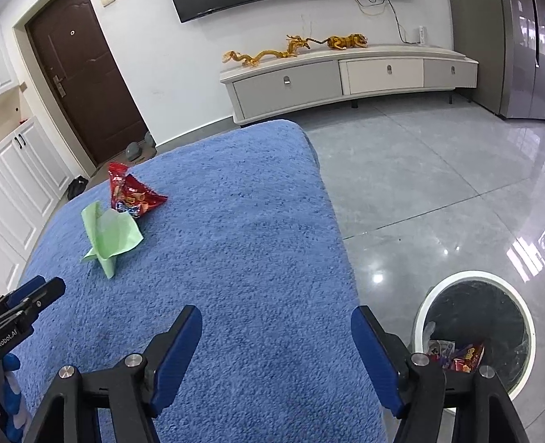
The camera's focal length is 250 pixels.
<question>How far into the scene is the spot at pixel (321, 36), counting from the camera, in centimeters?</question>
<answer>124.6 centimeters</answer>
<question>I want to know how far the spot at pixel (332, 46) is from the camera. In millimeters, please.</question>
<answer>1208 millimeters</answer>
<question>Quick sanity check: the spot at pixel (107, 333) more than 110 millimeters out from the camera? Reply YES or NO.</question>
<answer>YES</answer>
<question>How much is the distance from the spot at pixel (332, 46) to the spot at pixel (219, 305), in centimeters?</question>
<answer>156.7 centimeters</answer>
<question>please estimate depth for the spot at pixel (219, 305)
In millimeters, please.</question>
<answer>181 millimeters</answer>
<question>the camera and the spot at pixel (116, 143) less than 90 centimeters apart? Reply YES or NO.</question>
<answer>NO</answer>
